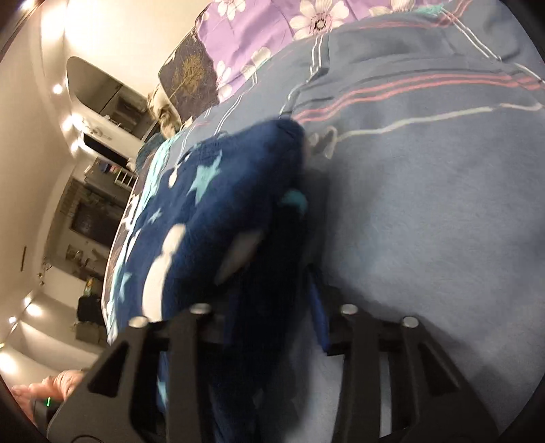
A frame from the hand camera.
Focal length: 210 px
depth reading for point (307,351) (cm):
9.0
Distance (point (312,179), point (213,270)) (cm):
9.1
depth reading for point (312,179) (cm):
14.4
